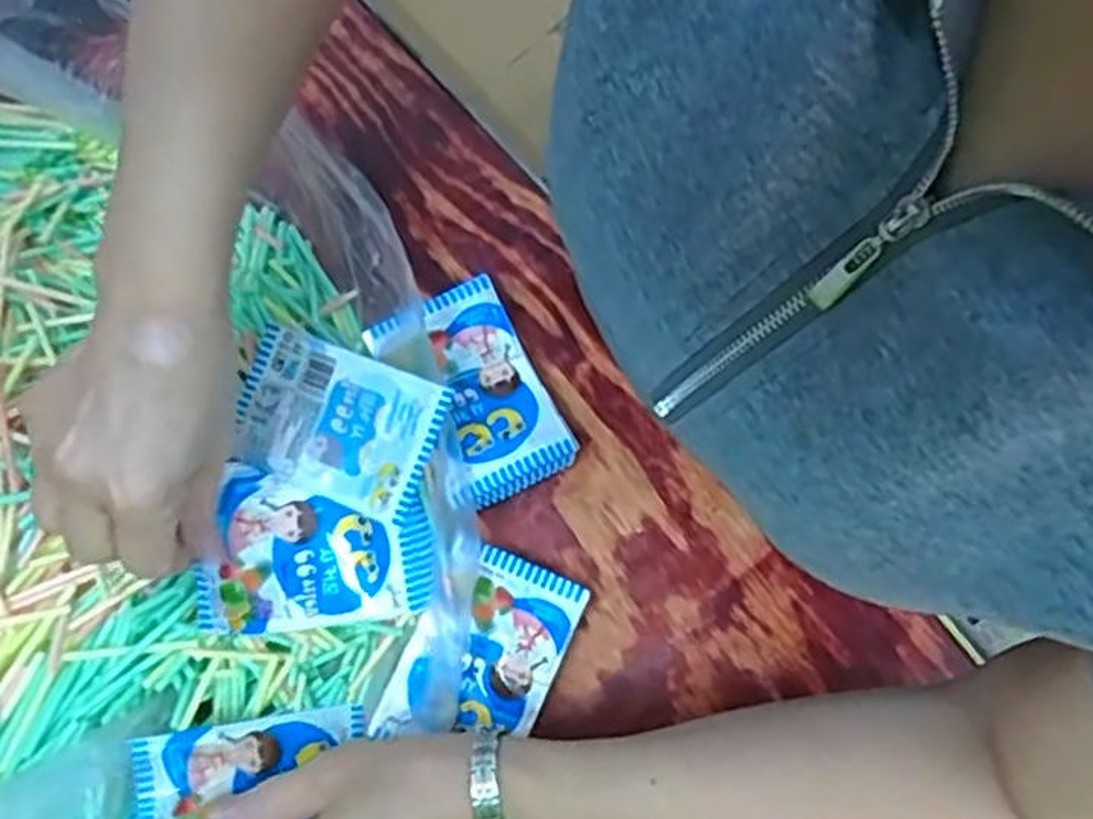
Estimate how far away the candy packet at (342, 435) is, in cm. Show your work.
Endpoints: (242, 386), (429, 459)
Real span: about 9.2 cm
Span in the image = sqrt((429 - 242)^2 + (459 - 386)^2) = 201 px
Focal length: about 910 px
Distance from the camera = focal length * real span / span in the image = 910 * 9.2 / 201 = 41.7 cm
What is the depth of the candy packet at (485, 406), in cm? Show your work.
Endpoints: (425, 300), (527, 489)
Real span: about 10.7 cm
Span in the image = sqrt((527 - 425)^2 + (489 - 300)^2) = 215 px
Distance from the camera = focal length * real span / span in the image = 910 * 10.7 / 215 = 45.3 cm
